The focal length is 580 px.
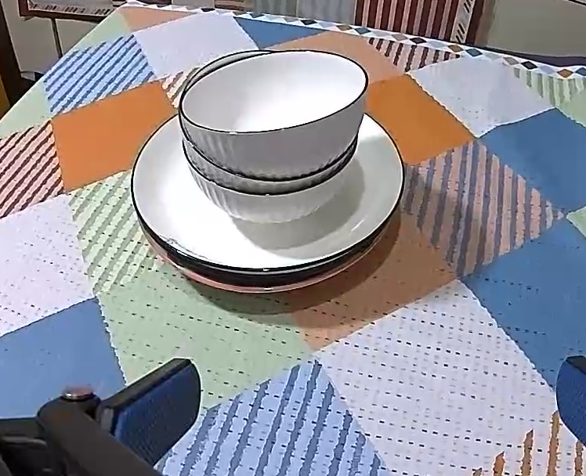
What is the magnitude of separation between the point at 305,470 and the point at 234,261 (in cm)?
14.9

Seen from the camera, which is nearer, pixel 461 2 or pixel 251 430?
pixel 251 430

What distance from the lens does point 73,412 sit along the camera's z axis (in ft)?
0.29

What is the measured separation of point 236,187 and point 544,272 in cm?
24.5

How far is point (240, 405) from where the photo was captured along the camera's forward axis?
0.36 m

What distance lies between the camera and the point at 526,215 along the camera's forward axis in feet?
1.53

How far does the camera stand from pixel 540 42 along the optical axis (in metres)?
1.29

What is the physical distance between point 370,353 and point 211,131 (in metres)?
0.18

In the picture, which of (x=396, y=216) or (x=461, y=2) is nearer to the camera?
(x=396, y=216)

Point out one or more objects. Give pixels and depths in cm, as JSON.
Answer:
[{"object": "plates", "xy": [268, 231], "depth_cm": 40.9}, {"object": "cloth", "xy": [448, 380], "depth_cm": 36.8}]

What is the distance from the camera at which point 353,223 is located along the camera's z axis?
0.42 m

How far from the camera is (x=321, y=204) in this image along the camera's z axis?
38.6cm

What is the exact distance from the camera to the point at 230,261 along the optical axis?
1.318ft

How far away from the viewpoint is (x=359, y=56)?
0.64 metres

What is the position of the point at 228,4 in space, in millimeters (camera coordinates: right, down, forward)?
(-185, -617, 1468)

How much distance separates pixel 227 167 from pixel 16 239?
22.4 cm

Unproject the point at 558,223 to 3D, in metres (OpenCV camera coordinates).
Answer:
(0.223, -0.012, 0.461)

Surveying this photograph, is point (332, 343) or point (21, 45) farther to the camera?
point (21, 45)
